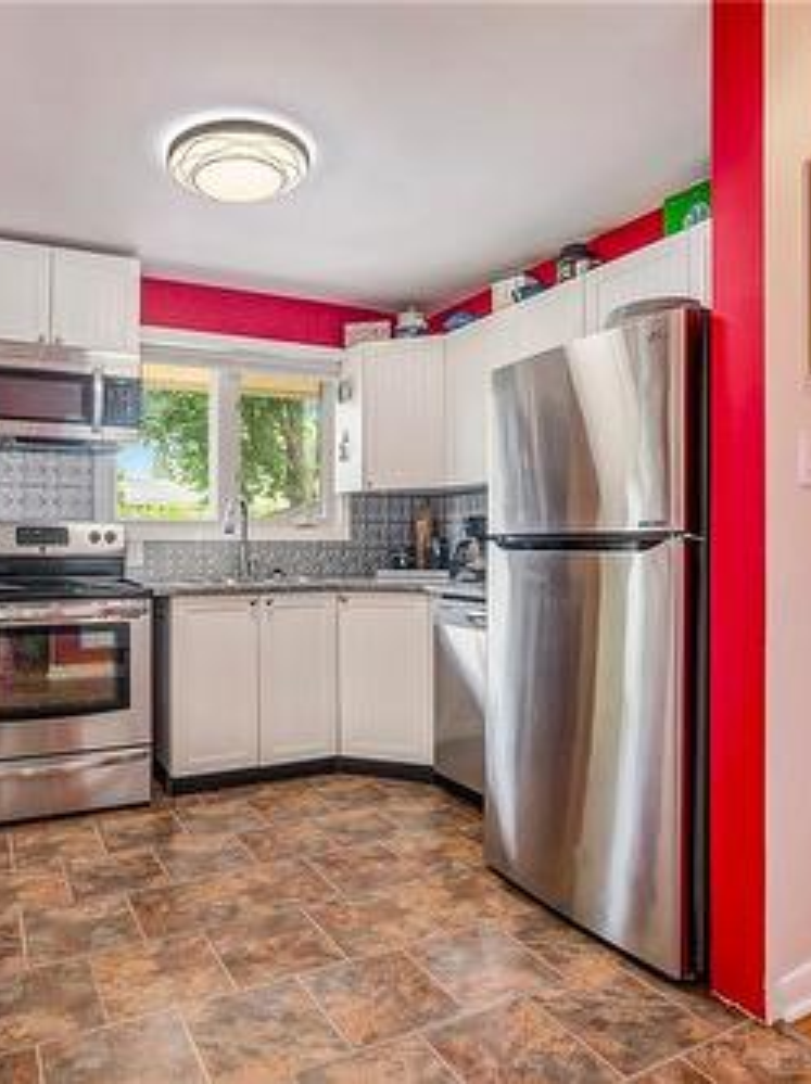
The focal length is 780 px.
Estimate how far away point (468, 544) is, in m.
3.99
